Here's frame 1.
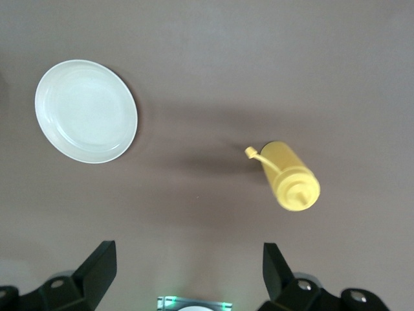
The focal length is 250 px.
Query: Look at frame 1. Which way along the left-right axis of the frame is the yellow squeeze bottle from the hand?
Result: right
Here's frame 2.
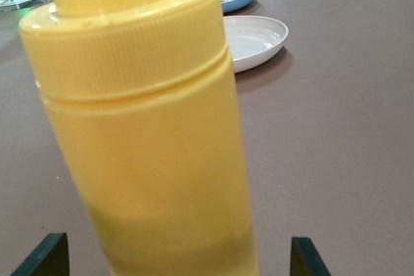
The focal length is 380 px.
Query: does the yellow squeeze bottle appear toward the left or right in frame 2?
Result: left
